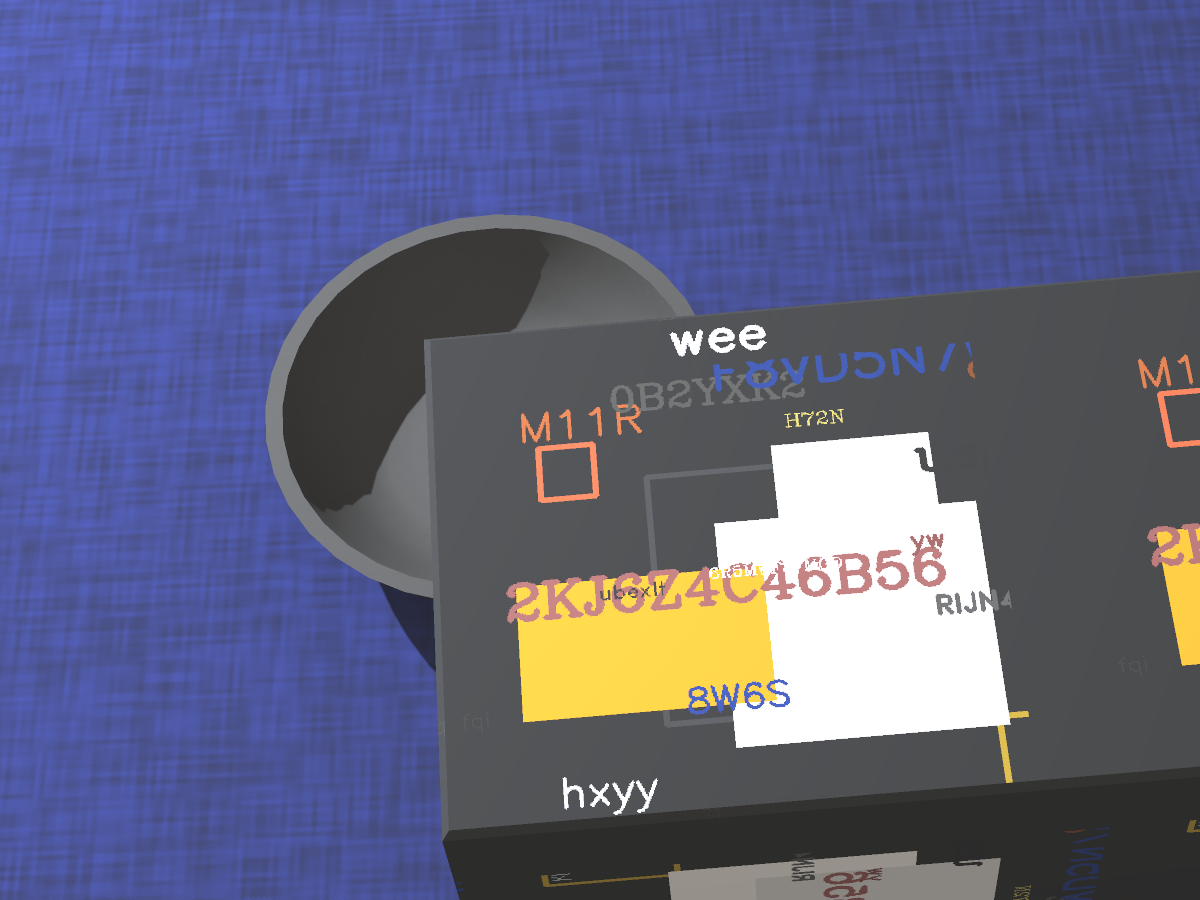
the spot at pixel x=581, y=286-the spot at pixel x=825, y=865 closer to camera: spot at pixel x=825, y=865
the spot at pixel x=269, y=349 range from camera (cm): 50
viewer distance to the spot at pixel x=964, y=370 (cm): 30
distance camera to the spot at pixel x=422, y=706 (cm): 46
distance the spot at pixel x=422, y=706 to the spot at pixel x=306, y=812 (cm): 3
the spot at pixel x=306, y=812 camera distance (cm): 45
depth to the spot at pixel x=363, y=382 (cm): 49
